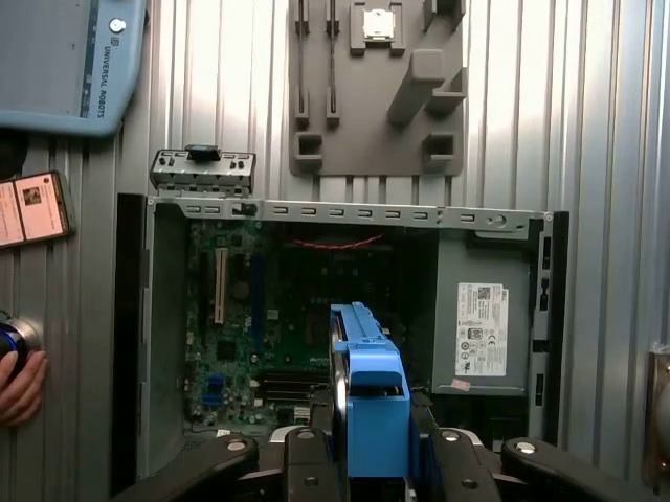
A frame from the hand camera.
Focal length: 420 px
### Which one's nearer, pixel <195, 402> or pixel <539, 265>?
pixel <539, 265>

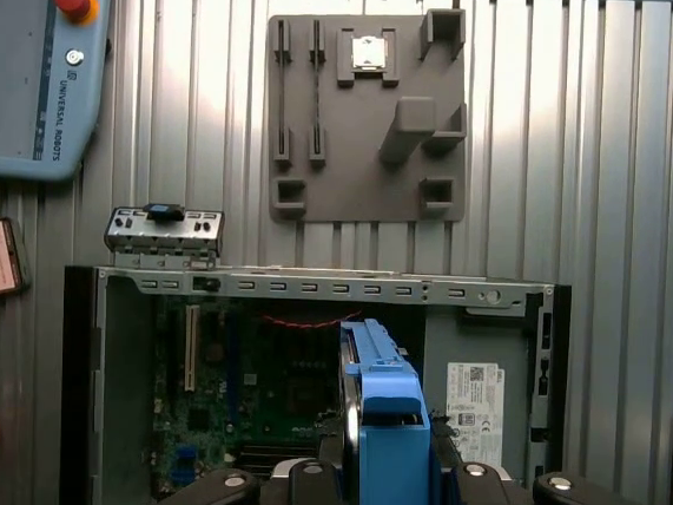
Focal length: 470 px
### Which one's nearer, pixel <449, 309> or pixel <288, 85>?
pixel <449, 309>

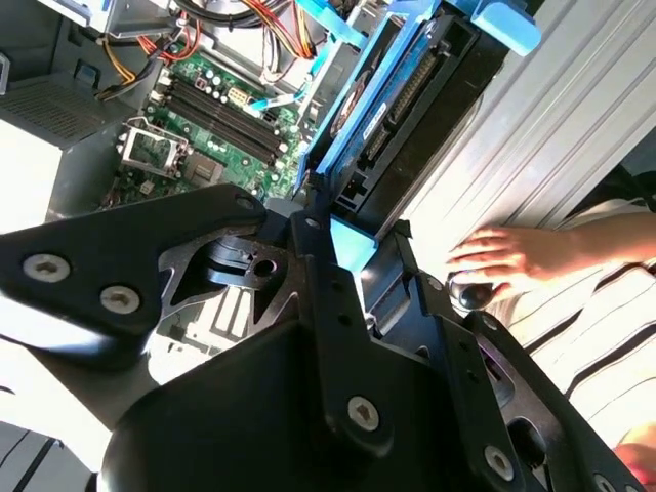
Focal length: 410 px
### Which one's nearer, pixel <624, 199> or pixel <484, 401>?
pixel <484, 401>

